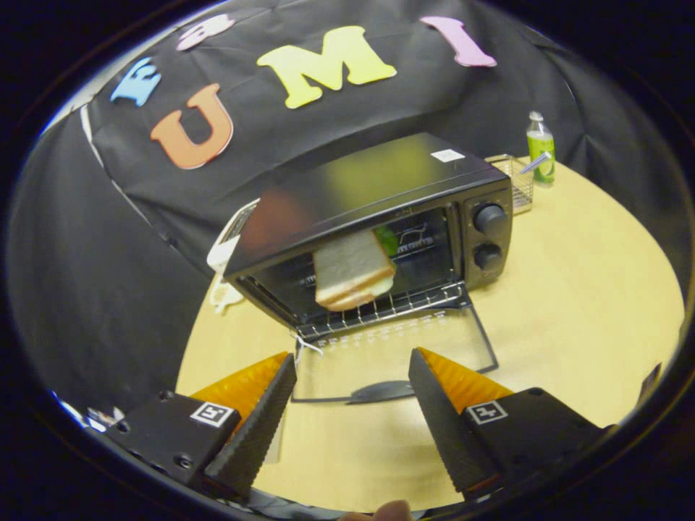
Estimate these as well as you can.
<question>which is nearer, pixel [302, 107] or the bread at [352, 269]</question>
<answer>the bread at [352, 269]</answer>
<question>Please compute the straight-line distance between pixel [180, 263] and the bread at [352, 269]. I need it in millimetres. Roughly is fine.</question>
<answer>around 925mm</answer>
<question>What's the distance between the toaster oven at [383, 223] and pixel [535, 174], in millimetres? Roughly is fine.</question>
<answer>around 456mm</answer>
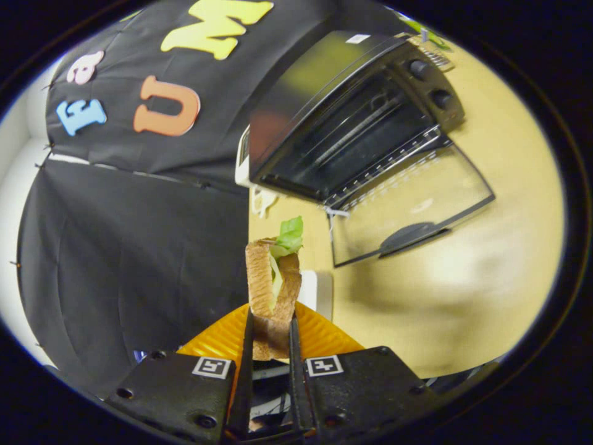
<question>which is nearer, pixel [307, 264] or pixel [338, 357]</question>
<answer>pixel [338, 357]</answer>
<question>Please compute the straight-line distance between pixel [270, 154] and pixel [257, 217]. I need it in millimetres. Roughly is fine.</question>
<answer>around 459mm</answer>
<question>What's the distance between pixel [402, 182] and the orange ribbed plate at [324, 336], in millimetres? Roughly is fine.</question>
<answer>around 301mm</answer>
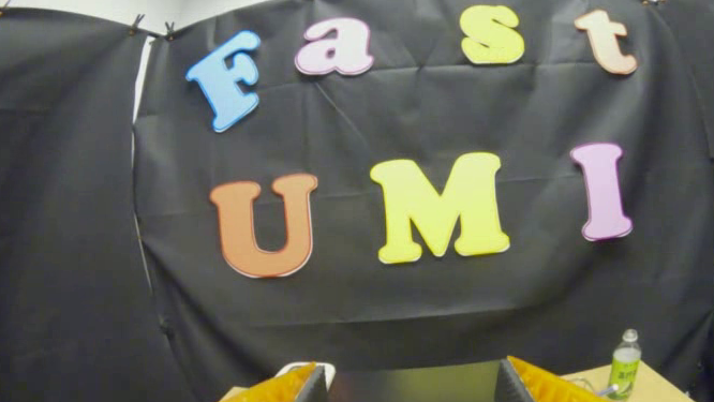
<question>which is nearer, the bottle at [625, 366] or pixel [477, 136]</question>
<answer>the bottle at [625, 366]</answer>
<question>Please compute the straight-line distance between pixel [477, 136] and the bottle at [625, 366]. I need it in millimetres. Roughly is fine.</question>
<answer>around 768mm</answer>
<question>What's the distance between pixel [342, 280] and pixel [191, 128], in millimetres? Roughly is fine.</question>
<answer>around 757mm</answer>
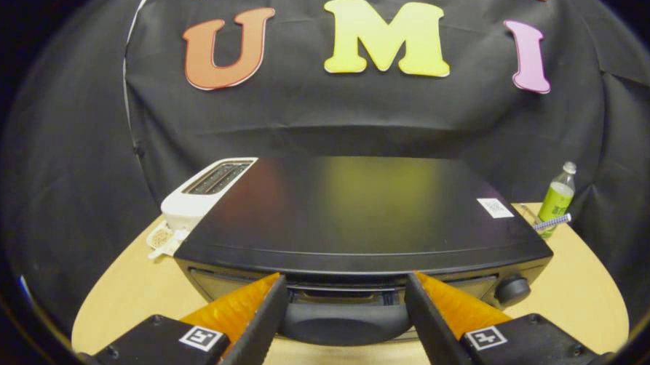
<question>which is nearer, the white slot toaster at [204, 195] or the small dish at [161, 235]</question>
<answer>the white slot toaster</answer>
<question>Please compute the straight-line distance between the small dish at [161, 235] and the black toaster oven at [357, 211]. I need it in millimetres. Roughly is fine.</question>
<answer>around 481mm</answer>
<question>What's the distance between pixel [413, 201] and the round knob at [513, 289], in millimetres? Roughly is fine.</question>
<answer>around 143mm</answer>
